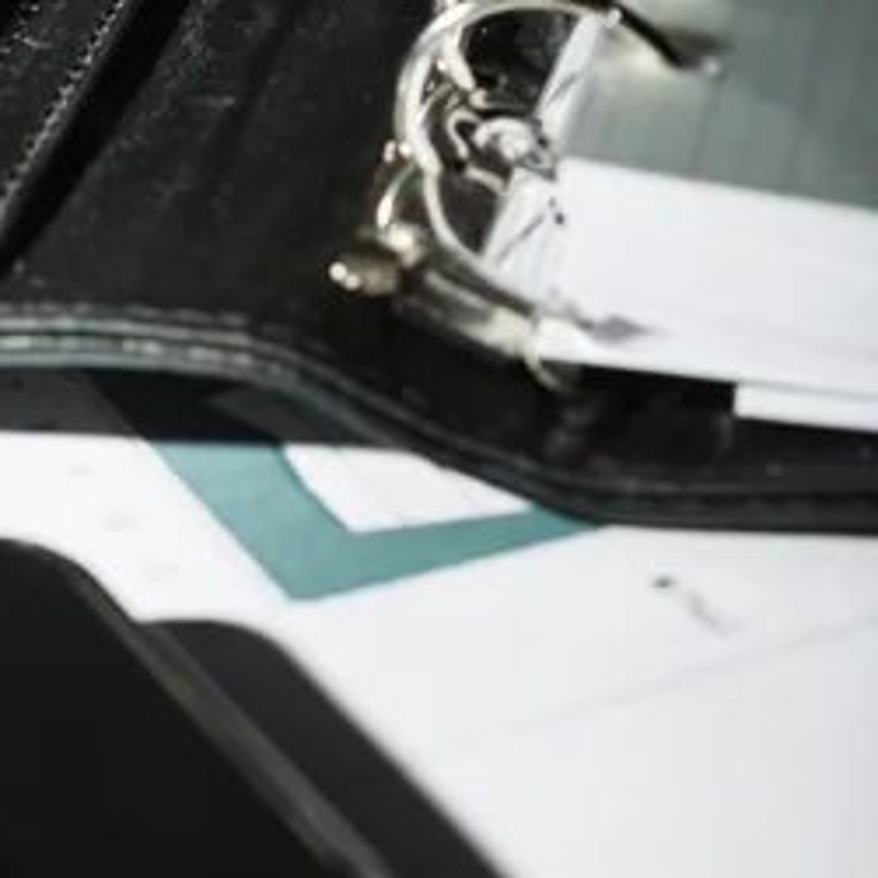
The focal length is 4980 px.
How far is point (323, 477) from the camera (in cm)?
45.3
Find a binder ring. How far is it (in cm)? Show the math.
Location: (484, 12)
Edges: (397, 92), (624, 5)
Size in the image = √((624 − 397)² + (92 − 5)²) = 243 px
Physical size ≈ 2.2 cm
Depth = focal length × physical size ÷ size in the image = 4980 × 2.2 ÷ 243 = 45.1 cm
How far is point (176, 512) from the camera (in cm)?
44.9
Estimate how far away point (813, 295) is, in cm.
42.7
